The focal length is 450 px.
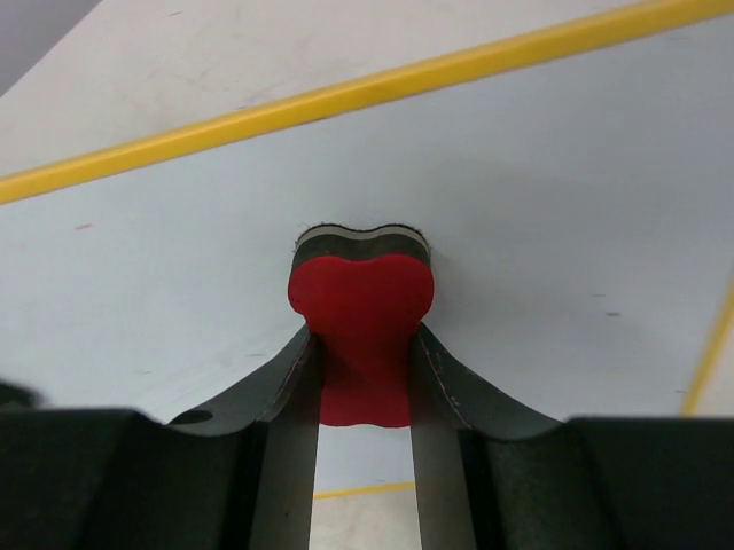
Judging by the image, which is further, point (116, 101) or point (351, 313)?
point (116, 101)

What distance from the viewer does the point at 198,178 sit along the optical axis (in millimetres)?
119

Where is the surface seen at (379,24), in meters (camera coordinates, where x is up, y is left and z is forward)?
(0.229, -0.010, 0.396)

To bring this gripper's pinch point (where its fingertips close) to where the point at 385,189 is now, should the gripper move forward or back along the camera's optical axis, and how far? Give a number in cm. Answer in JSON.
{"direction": "back", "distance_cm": 2.2}

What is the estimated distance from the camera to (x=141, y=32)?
1.506ft

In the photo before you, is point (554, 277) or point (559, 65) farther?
point (554, 277)

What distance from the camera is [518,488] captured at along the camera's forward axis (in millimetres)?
42

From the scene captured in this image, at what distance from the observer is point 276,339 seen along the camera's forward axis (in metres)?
0.157

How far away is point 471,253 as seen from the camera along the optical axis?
0.141m

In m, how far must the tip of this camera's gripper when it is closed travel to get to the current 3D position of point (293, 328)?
0.025

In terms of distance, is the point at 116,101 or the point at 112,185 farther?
the point at 116,101

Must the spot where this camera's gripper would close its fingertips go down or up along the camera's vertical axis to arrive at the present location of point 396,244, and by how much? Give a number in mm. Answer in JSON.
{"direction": "up", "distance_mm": 28}

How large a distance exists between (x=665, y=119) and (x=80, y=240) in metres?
0.163

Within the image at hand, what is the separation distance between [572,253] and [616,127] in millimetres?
40

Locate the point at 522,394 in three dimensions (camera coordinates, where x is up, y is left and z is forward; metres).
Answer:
(-0.046, -0.062, 0.181)

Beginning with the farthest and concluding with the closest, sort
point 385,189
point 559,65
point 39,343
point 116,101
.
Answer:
1. point 116,101
2. point 39,343
3. point 385,189
4. point 559,65

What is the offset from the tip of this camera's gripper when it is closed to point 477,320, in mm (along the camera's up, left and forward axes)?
(4, -40, 9)

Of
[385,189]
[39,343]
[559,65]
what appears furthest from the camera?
[39,343]

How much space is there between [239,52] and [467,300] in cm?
38.3

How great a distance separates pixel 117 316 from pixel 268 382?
8.6 centimetres

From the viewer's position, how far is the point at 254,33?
0.425 metres

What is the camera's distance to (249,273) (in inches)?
5.46

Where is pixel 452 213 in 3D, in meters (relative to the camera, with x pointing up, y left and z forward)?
(0.020, -0.025, 0.133)

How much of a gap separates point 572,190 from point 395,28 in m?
0.333

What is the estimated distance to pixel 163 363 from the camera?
0.162 metres

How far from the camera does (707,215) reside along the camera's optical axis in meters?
0.127
